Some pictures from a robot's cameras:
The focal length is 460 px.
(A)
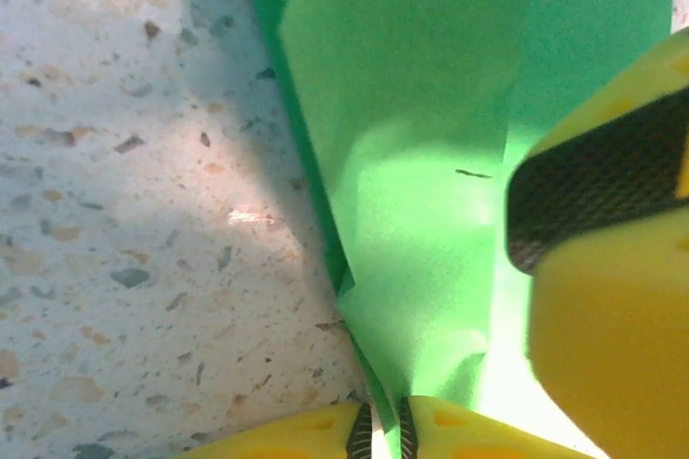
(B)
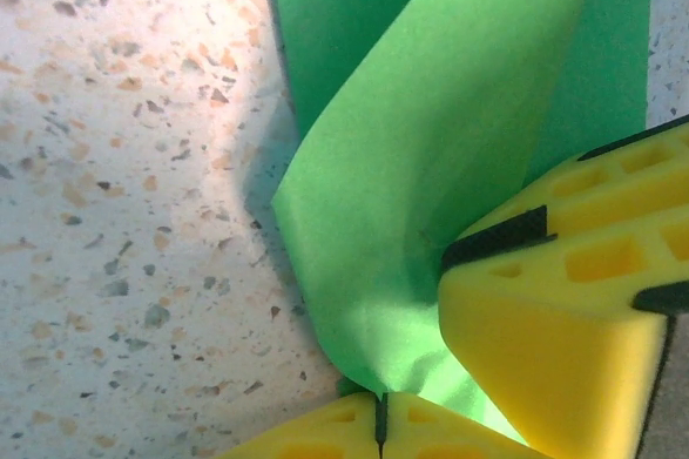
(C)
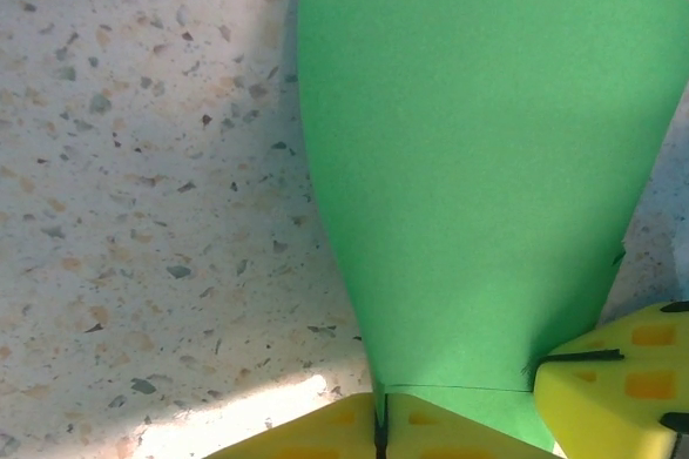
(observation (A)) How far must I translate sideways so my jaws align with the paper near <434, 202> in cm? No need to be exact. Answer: Right by 1cm
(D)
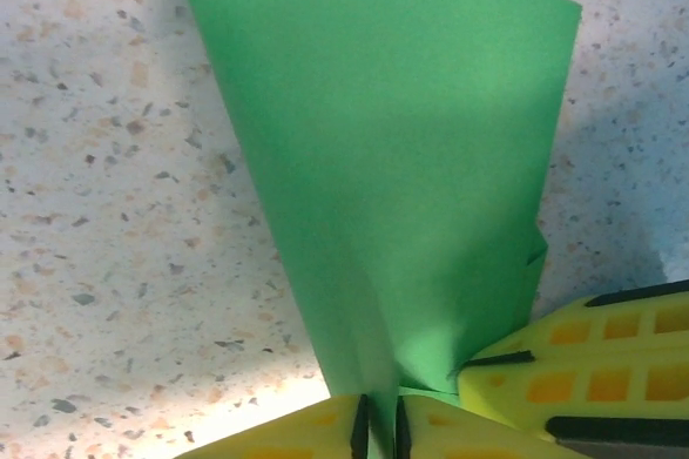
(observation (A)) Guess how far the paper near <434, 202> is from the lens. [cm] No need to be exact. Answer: 8cm
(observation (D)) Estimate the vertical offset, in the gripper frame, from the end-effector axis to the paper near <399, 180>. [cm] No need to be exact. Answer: Up by 4cm
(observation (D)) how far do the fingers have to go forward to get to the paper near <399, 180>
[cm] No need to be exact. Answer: 4cm
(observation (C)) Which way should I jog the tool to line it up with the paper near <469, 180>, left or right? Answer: Right
